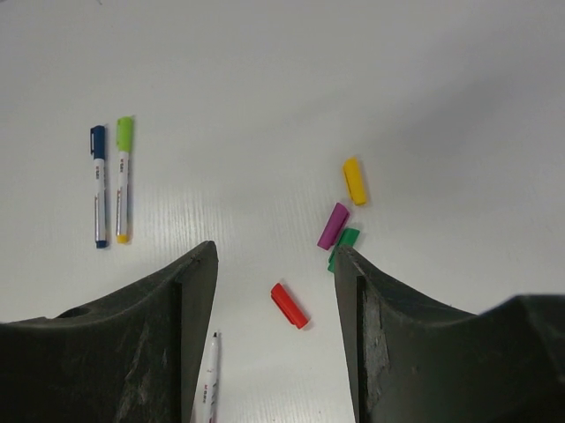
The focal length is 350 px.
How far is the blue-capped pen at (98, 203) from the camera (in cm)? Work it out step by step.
Real span ≈ 13.8 cm
Endpoints: (97, 126), (99, 248)
Apparent span = √((99 − 97)² + (248 − 126)²) = 122 px
Depth = focal length × real span / apparent span = 350 × 13.8 / 122 = 39.6 cm
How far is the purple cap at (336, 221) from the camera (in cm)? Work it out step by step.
Real span ≈ 4.0 cm
Endpoints: (324, 249), (343, 206)
Apparent span = √((343 − 324)² + (249 − 206)²) = 47 px
Depth = focal length × real span / apparent span = 350 × 4.0 / 47 = 29.8 cm
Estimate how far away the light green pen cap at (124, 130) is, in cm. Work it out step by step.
Real span ≈ 3.8 cm
Endpoints: (124, 117), (124, 151)
Apparent span = 151 − 117 = 34 px
Depth = focal length × real span / apparent span = 350 × 3.8 / 34 = 39.1 cm
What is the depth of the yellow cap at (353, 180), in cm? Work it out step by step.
Real span ≈ 4.2 cm
Endpoints: (348, 158), (360, 205)
Apparent span = √((360 − 348)² + (205 − 158)²) = 49 px
Depth = focal length × real span / apparent span = 350 × 4.2 / 49 = 30.0 cm
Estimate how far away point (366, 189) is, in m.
0.304
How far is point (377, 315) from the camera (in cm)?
7.8
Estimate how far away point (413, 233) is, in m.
0.287
